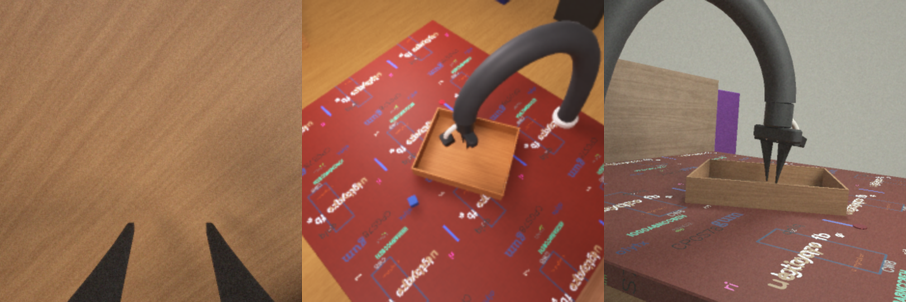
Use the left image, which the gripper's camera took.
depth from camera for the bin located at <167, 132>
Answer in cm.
11.4 cm.
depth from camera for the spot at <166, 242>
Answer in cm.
13.4 cm.
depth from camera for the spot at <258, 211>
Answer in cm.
12.4 cm.
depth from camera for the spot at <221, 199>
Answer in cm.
12.3 cm.
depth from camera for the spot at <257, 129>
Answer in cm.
11.0 cm.
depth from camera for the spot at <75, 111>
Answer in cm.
11.5 cm.
